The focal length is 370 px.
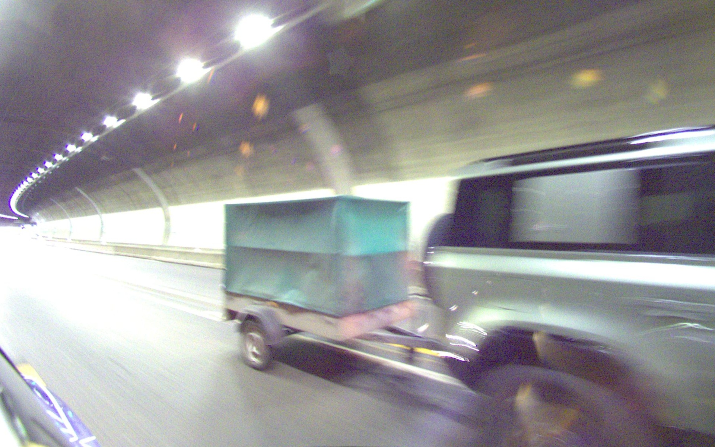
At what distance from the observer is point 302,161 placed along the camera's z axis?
56.5 ft

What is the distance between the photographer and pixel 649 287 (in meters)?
1.56

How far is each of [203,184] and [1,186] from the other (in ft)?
182

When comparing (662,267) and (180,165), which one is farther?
(180,165)

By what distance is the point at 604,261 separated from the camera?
173cm

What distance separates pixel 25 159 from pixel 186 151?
991 inches

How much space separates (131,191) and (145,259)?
19576 millimetres

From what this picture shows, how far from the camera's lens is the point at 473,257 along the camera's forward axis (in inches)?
83.6

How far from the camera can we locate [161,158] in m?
24.6

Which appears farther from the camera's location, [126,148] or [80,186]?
[80,186]

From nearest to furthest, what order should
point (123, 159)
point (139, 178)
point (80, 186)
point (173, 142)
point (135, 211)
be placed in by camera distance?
point (173, 142) < point (123, 159) < point (139, 178) < point (135, 211) < point (80, 186)

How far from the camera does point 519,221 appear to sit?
2.05 m

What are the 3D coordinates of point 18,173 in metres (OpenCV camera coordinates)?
(-39.04, -5.58, 43.50)

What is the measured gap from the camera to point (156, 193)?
29900 mm

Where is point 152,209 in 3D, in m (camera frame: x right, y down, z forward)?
(-16.87, -1.07, 31.48)

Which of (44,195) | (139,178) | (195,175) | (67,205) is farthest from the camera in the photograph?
(44,195)

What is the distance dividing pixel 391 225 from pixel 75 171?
142 ft

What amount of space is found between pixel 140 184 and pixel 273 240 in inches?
1199

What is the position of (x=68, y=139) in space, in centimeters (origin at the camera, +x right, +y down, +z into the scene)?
(-2064, -582, 2703)

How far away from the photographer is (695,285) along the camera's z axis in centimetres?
151

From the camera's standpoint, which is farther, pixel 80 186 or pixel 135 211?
pixel 80 186

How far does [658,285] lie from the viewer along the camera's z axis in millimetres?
1547

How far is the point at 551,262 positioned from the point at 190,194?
2706cm
